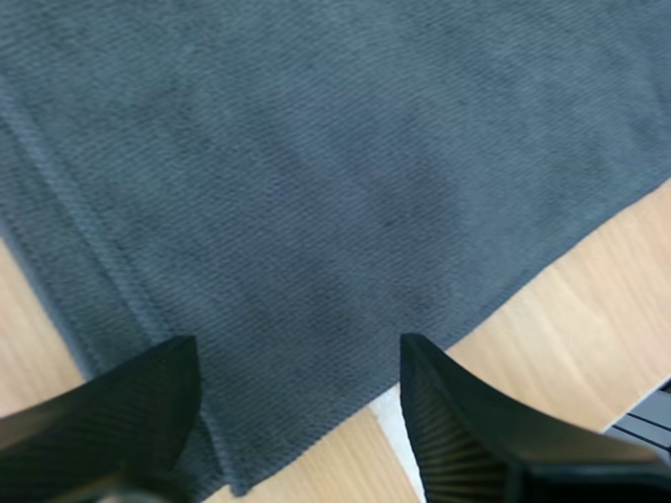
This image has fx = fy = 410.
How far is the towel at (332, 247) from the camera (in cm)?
14.5
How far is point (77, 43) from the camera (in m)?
0.12
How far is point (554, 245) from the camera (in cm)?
16.5
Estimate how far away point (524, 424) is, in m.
0.07
